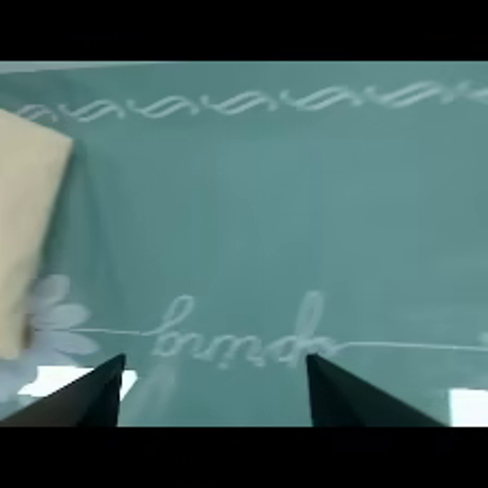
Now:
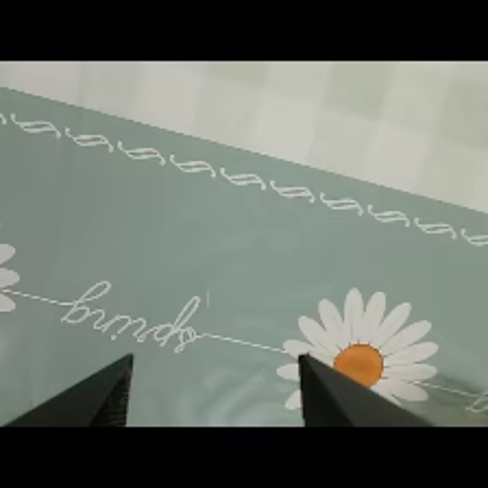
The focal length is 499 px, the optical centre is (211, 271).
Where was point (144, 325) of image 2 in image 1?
[259, 344]
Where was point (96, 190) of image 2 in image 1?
[139, 179]
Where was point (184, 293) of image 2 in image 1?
[297, 290]
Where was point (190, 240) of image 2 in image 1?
[285, 213]
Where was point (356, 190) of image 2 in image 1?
out of view
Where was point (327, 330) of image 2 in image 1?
out of view
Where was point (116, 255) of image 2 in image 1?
[191, 260]
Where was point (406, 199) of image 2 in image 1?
out of view
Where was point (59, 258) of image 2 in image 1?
[124, 278]
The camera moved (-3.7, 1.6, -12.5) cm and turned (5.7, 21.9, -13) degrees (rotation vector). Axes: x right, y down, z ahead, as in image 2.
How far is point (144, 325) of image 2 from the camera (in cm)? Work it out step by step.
In image 1: (259, 344)
Lens distortion: small
Corrected for the turn = (259, 344) rotated by (-5.7, -21.9, 13) degrees = (39, 387)
Shift in x = 39 - 144 = -105 px
Pixels from centre = 39 - 211 = -172 px
Depth = (focal length × move right - pixels from centre × move ahead) / shift = (499 × (-3.7) - (-172) × (-12.5)) / (-105) = (-1846.3 - 2150) / (-105) = -3996.3 / (-105) = 38.1 cm
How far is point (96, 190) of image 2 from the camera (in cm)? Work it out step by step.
In image 1: (139, 179)
Lens distortion: small
Corrected for the turn = (139, 179) rotated by (-5.7, -21.9, 13) degrees = (-52, 182)
Shift in x = -52 - 96 = -148 px
Pixels from centre = -52 - 211 = -263 px
Depth = (focal length × move right - pixels from centre × move ahead) / shift = (499 × (-3.7) - (-263) × (-12.5)) / (-148) = (-1846.3 - 3287.5) / (-148) = -5133.8 / (-148) = 34.7 cm
